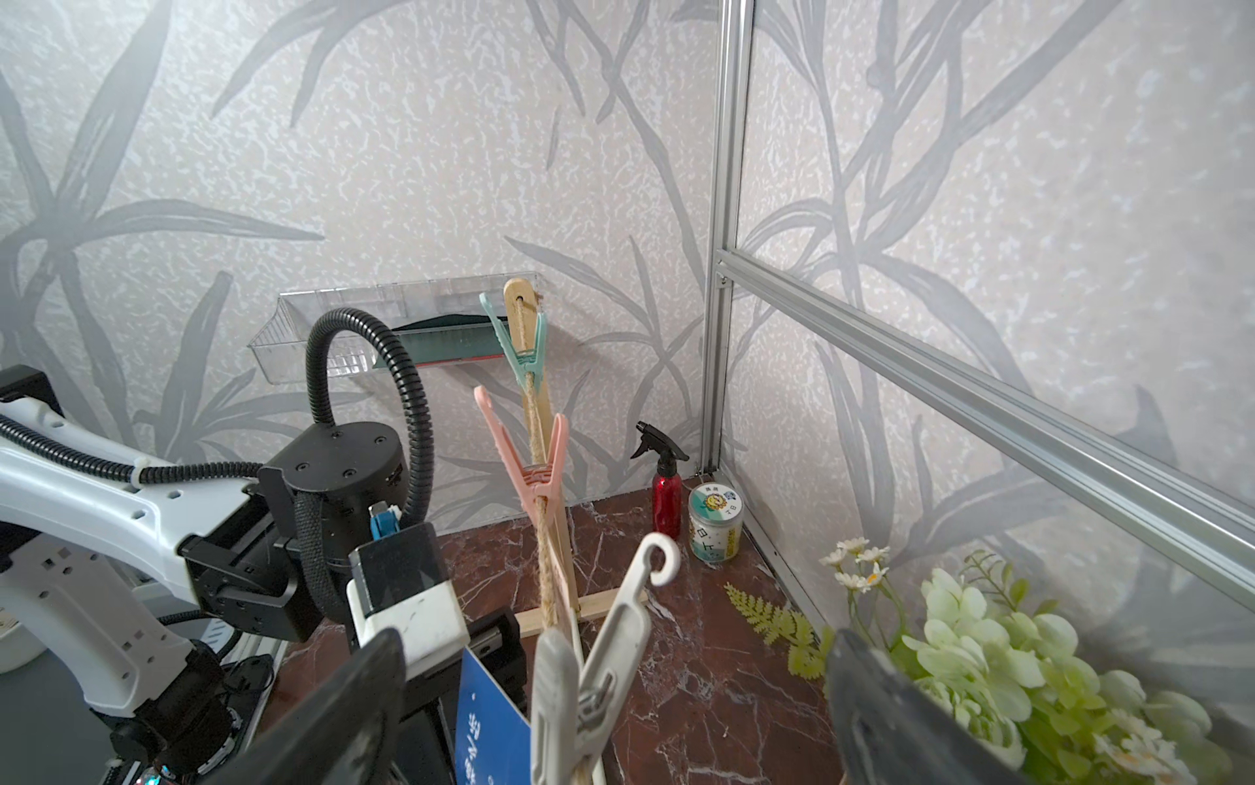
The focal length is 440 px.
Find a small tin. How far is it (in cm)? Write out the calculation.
Position in the image: (716, 505)
Edge pixels: (690, 523), (742, 523)
Span in the image = 742 − 690 = 52 px
Actual span ≈ 7.7 cm
Distance from the camera = focal length × actual span / span in the image = 440 × 7.7 / 52 = 65.2 cm
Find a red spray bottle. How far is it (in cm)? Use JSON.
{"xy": [669, 488], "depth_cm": 69.6}
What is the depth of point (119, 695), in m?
0.407
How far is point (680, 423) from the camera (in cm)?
87.2
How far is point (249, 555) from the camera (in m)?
0.265
